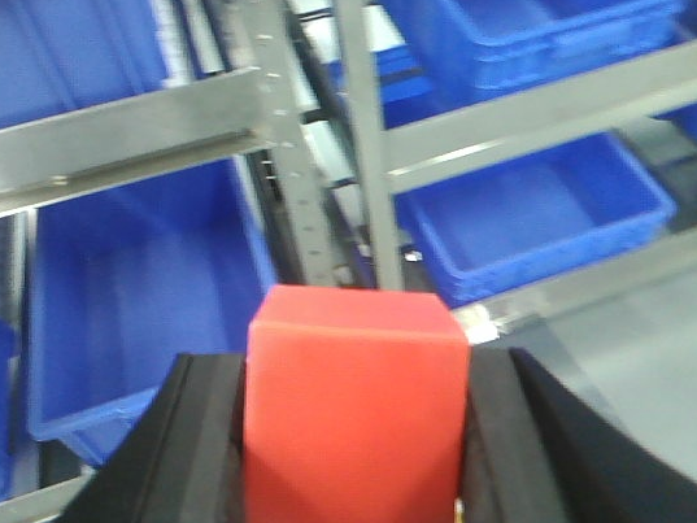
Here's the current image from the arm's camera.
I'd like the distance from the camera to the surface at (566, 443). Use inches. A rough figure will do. 3in
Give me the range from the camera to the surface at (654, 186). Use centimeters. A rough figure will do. 108cm
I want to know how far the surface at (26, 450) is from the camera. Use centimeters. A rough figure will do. 108cm
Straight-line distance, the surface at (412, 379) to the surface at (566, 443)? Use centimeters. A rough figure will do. 2cm
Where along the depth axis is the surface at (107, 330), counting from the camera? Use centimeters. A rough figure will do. 128cm
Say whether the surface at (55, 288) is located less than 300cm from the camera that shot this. Yep
